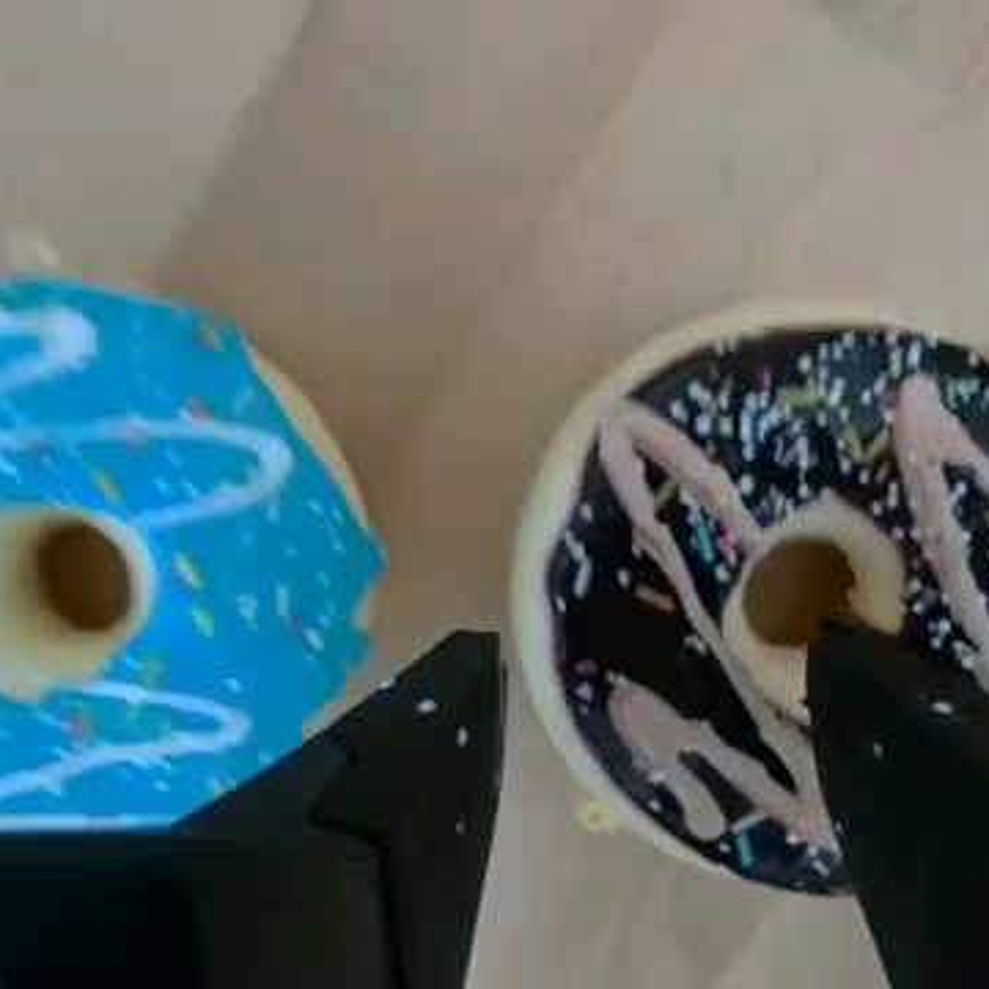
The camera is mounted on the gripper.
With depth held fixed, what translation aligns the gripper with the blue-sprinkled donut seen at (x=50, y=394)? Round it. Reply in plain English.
Shift 8 centimetres to the left and 3 centimetres up.
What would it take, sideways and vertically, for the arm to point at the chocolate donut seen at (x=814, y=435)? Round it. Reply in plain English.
About 2 centimetres to the right and 2 centimetres up.
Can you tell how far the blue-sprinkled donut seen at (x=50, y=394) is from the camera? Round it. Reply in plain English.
11 centimetres.
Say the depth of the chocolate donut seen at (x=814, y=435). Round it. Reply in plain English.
I'd say 11 centimetres.
